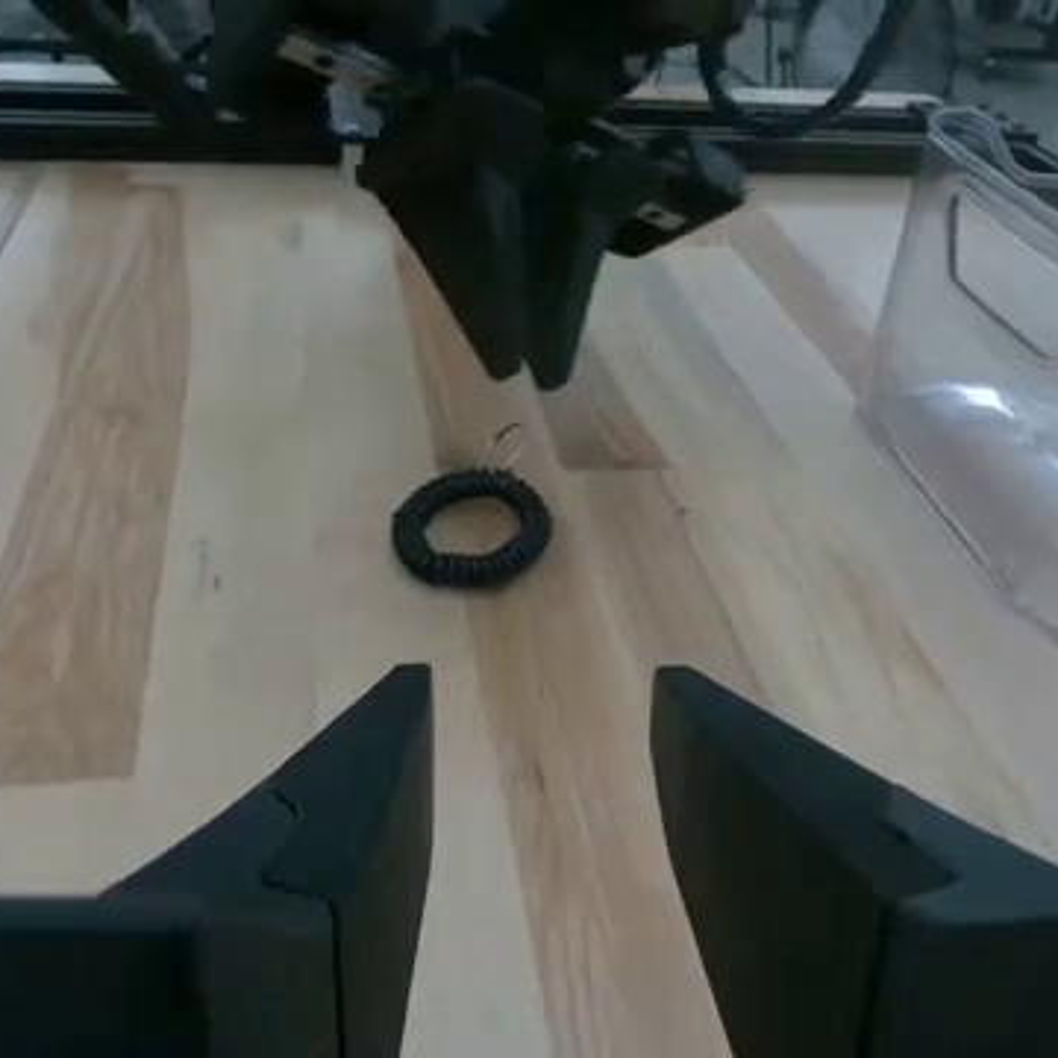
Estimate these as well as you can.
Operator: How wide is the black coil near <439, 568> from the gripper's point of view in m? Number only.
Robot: 0.048
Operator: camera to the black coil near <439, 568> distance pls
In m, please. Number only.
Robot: 0.279
